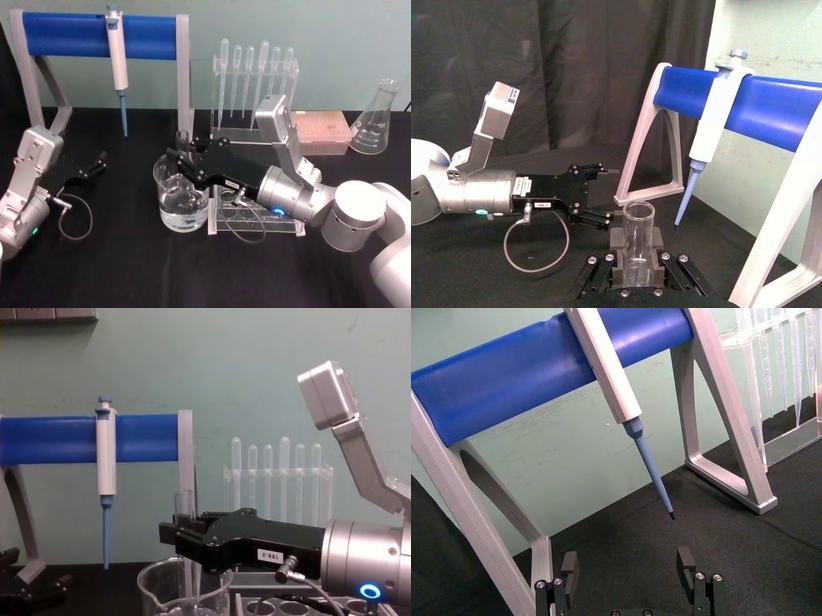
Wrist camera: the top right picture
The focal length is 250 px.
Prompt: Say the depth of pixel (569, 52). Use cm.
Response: About 68.4 cm.

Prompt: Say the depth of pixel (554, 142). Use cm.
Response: About 77.1 cm.

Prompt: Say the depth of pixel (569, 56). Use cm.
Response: About 68.7 cm.

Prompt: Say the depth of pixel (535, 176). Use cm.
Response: About 34.5 cm.

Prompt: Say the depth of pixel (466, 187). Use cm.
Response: About 29.9 cm.

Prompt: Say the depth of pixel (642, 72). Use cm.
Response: About 77.3 cm.

